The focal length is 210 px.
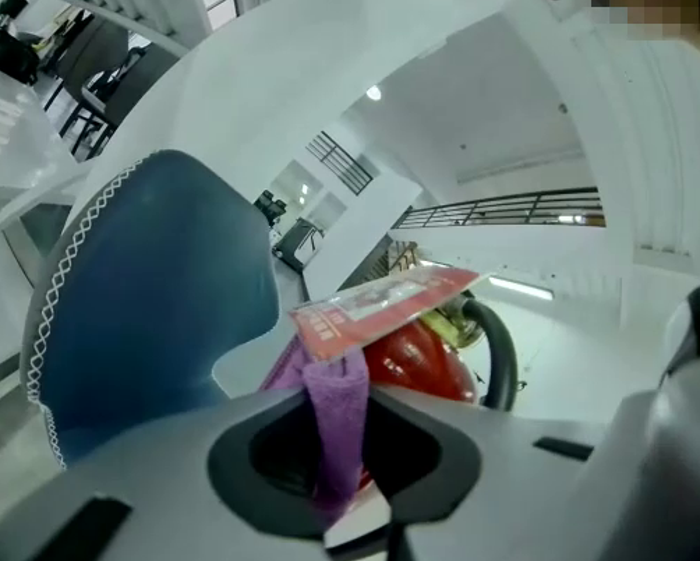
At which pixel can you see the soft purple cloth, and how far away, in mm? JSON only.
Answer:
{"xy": [336, 410], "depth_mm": 89}

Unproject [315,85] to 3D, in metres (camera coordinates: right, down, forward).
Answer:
(-0.055, -0.332, 0.278)

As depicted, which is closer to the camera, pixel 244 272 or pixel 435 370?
pixel 435 370

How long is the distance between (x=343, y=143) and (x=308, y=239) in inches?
132.08

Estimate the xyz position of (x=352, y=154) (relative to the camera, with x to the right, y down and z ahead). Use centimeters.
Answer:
(8.3, -359.4, 544.0)

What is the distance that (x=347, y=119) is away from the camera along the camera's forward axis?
4831 mm

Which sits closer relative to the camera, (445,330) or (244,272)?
(445,330)

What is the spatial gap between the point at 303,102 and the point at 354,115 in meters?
5.996

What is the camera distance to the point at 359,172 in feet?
18.158

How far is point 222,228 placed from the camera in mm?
254

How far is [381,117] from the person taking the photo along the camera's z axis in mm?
4622

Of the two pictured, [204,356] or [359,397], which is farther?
[204,356]

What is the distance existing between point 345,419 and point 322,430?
0.013m

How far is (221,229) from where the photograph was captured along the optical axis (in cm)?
25.2

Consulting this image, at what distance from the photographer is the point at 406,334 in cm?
12.4

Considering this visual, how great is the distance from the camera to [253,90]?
0.725 feet

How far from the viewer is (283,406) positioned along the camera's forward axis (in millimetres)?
76

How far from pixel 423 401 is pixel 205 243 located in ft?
0.921
